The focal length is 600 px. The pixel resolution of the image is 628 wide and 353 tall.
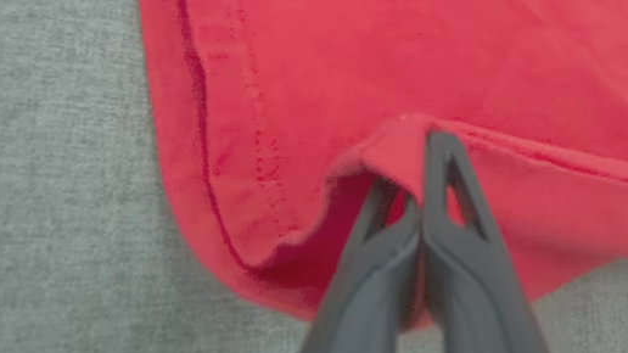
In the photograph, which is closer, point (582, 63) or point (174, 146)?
point (174, 146)

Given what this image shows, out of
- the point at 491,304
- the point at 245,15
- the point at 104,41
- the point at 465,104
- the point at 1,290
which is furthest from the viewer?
the point at 465,104

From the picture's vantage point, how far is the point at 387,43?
179 millimetres

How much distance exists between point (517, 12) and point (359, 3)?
0.069 meters

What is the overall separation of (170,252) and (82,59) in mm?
46

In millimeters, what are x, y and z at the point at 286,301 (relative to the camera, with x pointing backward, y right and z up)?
(-138, -6, -28)

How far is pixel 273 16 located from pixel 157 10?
33 mm

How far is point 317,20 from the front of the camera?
17.1 centimetres

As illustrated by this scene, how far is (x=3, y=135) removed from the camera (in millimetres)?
123

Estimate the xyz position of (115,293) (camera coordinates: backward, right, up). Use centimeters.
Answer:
(-12.4, -3.8, -2.2)

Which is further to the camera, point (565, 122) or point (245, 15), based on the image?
point (565, 122)

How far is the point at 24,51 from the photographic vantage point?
129 mm

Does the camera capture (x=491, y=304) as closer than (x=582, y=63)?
Yes

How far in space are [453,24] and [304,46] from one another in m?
0.058

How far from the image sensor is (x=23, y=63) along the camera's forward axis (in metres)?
0.129

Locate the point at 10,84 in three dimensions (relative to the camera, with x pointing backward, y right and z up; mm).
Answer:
(-126, -59, 19)

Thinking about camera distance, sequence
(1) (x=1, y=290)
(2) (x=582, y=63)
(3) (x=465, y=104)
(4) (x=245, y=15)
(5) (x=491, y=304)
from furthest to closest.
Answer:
(2) (x=582, y=63), (3) (x=465, y=104), (4) (x=245, y=15), (1) (x=1, y=290), (5) (x=491, y=304)

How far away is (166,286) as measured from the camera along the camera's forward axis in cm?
12.8

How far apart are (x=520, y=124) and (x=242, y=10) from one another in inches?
3.86

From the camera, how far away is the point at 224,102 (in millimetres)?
145

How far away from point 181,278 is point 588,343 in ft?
0.415

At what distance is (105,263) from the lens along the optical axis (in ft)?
0.409

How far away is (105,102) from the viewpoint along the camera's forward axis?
0.133m
